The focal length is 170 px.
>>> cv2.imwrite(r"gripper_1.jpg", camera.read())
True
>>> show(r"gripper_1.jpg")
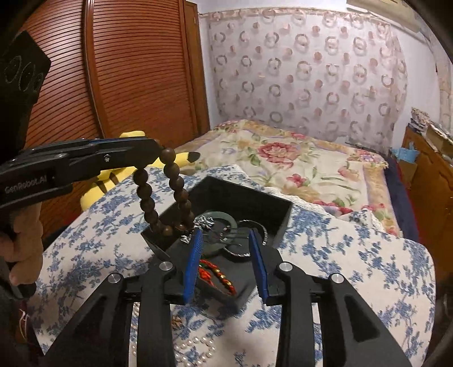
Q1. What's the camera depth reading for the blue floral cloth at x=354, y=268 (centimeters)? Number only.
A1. 16.2

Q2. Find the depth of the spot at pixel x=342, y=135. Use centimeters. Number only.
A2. 155.7

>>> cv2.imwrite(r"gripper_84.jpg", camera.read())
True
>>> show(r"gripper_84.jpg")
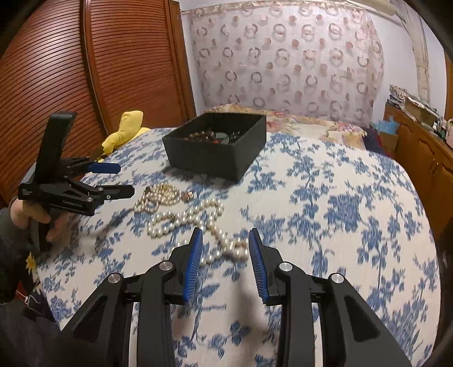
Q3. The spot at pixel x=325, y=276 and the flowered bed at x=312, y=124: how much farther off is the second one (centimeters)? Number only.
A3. 97.3

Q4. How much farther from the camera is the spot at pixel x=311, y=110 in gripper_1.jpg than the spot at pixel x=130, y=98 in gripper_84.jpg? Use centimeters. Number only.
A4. 75.6

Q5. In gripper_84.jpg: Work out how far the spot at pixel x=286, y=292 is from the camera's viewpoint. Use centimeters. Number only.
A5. 6.3

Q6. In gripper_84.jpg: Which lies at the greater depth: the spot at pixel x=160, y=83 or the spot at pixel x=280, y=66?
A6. spot at pixel x=280, y=66

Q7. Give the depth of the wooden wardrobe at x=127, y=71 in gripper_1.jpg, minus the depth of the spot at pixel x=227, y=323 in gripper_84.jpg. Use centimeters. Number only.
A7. 54.2

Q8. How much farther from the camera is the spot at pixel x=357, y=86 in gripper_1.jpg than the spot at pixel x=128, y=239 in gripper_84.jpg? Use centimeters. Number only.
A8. 96.2

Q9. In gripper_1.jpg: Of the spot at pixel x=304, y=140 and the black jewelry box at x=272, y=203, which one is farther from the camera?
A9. spot at pixel x=304, y=140

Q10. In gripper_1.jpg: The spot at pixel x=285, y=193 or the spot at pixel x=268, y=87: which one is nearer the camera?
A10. spot at pixel x=285, y=193

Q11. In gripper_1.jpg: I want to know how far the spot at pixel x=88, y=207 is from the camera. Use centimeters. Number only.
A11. 46.1

